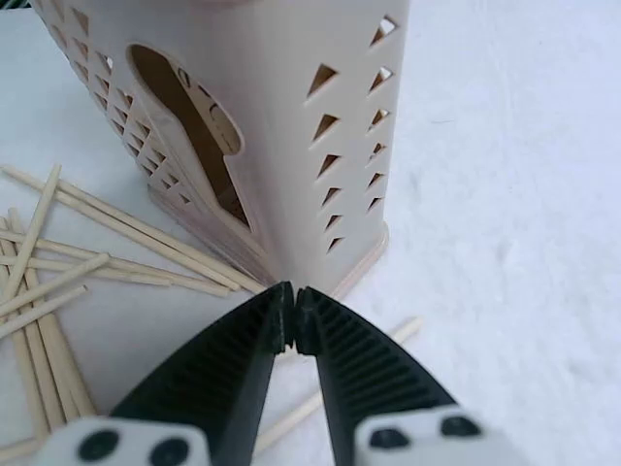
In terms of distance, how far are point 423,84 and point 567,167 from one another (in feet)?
0.363

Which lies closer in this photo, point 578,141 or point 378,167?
point 378,167

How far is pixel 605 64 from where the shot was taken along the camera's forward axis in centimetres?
30.7

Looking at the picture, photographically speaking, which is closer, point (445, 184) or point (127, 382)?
point (127, 382)

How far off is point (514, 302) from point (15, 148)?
336 millimetres

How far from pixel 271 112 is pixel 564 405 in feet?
0.570

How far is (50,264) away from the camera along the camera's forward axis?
0.810 ft

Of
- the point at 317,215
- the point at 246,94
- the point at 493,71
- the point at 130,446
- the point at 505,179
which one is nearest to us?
the point at 130,446

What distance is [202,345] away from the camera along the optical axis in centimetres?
10.4

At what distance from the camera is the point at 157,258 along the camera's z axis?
245 millimetres

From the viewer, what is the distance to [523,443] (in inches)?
7.10

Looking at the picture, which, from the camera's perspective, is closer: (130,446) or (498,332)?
(130,446)

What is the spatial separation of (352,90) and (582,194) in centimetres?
18.5

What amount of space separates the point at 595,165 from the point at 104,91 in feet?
0.862

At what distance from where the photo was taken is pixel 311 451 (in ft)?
0.607

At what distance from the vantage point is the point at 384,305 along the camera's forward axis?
219 millimetres

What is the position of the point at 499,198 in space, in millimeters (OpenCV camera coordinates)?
(102, -20, 250)

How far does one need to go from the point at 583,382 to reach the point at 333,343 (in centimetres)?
14.3

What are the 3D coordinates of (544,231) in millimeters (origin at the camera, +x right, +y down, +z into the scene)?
(121, -1, 236)

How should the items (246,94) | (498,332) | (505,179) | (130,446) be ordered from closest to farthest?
(130,446) < (246,94) < (498,332) < (505,179)

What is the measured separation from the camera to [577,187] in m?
0.250

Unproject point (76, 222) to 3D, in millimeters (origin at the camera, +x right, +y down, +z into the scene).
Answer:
(-146, -6, 264)

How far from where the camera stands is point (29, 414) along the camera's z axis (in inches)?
7.94
